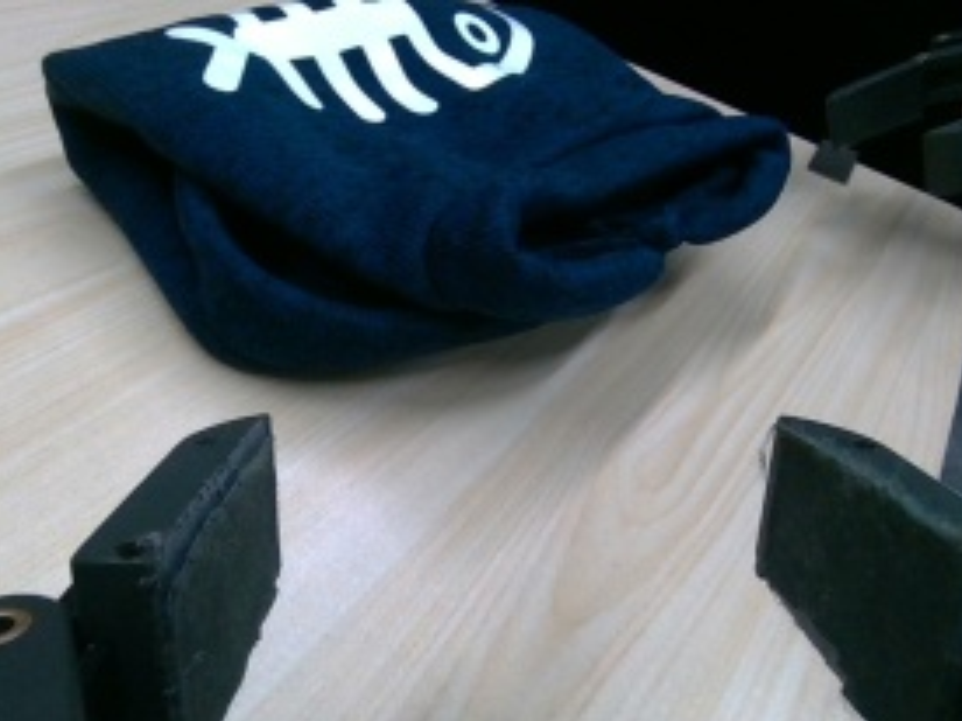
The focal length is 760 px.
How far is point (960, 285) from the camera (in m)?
0.327
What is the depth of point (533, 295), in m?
0.171
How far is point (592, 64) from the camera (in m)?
0.297
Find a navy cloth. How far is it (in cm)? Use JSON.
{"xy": [400, 180], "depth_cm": 19.5}
